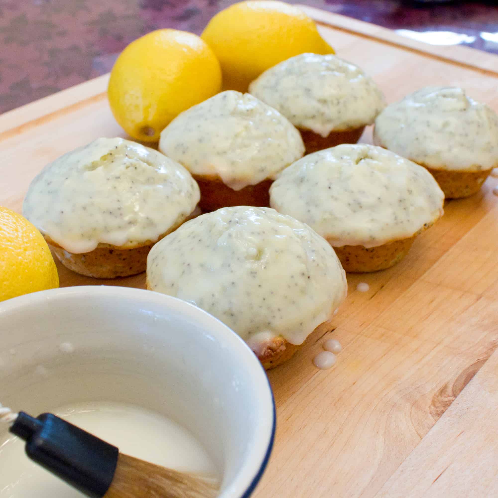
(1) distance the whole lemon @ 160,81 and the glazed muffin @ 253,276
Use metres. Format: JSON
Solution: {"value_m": 0.157}
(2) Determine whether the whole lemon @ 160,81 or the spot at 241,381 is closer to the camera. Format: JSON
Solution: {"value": "spot at 241,381"}
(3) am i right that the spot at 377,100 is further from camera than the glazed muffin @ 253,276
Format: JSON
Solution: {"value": true}
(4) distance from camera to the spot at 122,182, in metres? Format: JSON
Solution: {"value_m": 0.390}
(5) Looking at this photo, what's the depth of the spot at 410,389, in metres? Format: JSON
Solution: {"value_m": 0.358}
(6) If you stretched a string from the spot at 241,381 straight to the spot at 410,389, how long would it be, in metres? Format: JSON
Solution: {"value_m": 0.100}
